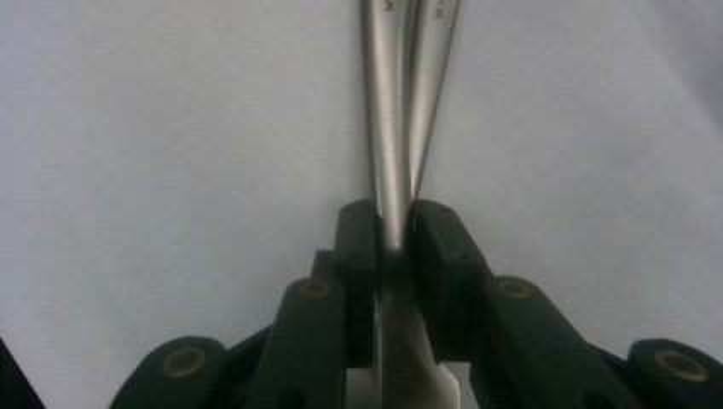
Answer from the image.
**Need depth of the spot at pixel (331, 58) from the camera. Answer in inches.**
Somewhere near 4.4 inches.

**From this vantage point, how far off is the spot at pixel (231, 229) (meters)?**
0.112 meters from the camera.

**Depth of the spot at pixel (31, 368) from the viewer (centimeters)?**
The camera is 11.2 centimeters from the spot at pixel (31, 368).

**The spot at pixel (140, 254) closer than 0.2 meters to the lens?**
Yes.

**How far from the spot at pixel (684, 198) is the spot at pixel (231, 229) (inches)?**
Best guess: 5.4 inches.

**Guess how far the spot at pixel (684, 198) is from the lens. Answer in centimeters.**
Around 11.2 centimeters.

